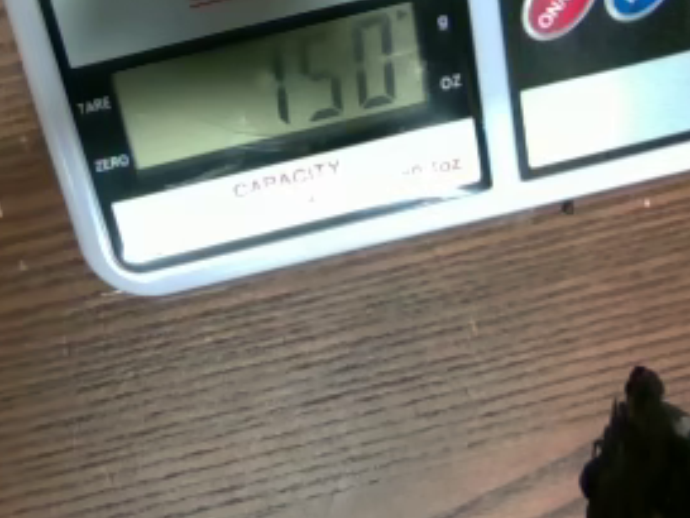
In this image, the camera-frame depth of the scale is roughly 14 cm.
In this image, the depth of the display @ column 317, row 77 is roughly 14 cm.
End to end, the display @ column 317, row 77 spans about 5 cm.
